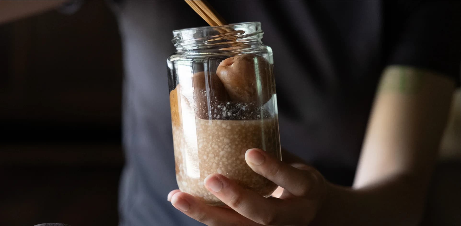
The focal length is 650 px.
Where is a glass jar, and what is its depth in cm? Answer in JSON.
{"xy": [222, 106], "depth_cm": 47.1}
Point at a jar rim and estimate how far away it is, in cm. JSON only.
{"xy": [218, 36], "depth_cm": 47.6}
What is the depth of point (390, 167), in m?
0.620
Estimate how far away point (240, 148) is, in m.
0.468
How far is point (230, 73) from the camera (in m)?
0.464
